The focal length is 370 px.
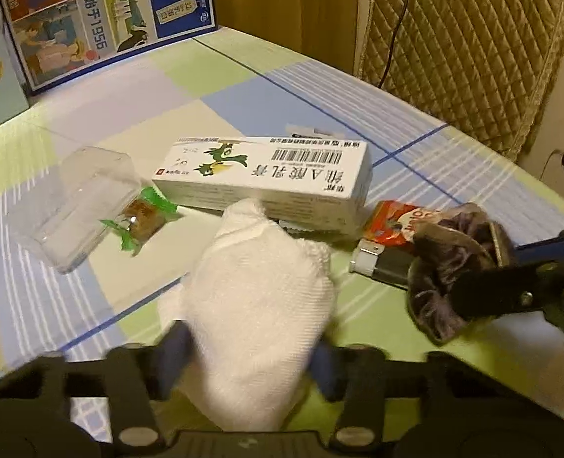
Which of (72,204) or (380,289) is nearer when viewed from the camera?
(380,289)

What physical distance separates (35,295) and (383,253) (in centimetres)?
20.6

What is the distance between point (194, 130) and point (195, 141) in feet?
0.258

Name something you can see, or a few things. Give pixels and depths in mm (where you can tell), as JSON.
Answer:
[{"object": "white sock", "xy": [262, 293], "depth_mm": 133}, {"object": "green-wrapped candy", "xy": [143, 219], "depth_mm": 211}, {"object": "clear box", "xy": [78, 208]}, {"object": "white carton", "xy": [272, 175], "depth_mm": 186}]

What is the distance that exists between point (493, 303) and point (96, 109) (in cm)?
37.3

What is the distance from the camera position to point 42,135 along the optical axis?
30.5 cm

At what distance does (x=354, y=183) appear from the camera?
0.556ft

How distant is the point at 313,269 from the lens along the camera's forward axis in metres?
0.138

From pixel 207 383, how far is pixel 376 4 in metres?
0.809

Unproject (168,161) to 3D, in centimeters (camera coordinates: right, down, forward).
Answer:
(-7.0, -4.2, 22.0)

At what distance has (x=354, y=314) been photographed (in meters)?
0.183

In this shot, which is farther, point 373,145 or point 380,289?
point 373,145

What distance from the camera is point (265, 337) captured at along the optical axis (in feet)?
0.420

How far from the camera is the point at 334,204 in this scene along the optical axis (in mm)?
171

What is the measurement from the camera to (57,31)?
0.346 meters

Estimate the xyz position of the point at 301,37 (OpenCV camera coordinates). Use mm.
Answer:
(50, -425, 740)

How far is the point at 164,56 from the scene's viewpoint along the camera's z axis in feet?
1.383
